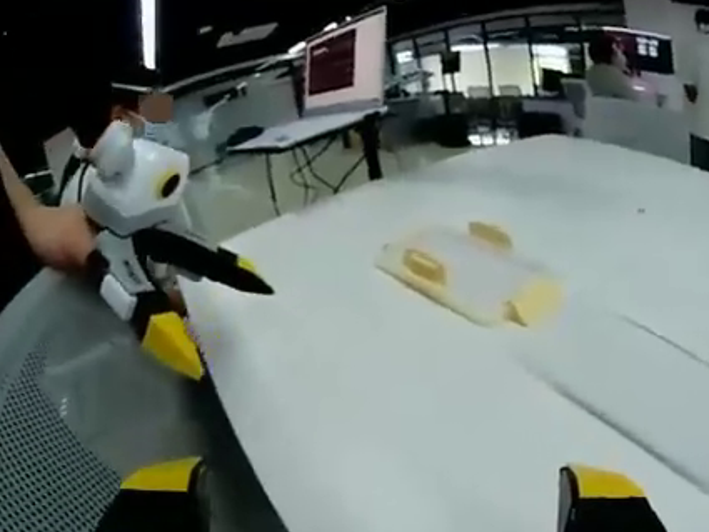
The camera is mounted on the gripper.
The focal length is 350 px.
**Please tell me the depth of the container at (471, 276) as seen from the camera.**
approximately 340 mm

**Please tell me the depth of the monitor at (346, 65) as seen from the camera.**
approximately 756 mm

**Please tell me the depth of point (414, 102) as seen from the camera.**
approximately 4597 mm

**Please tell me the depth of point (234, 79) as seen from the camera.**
approximately 4365 mm

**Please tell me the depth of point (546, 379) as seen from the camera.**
approximately 209 mm

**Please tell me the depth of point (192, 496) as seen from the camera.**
approximately 74 mm

